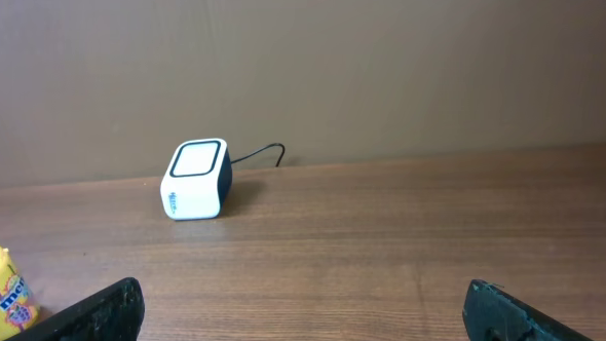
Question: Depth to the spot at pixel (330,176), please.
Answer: 58.5 cm

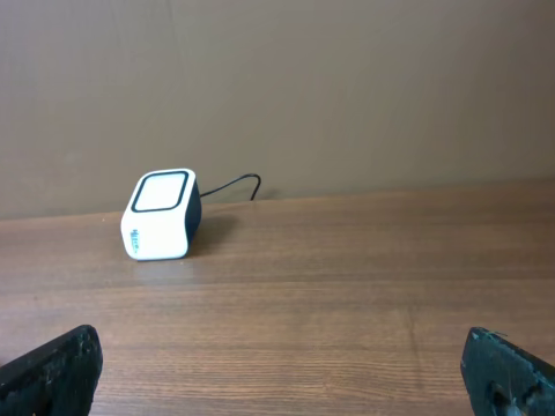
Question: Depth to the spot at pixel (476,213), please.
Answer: 51.5 cm

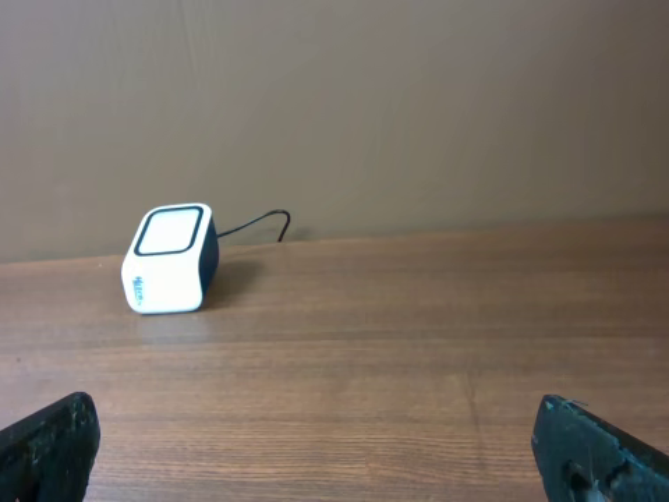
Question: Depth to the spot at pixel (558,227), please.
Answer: 59.7 cm

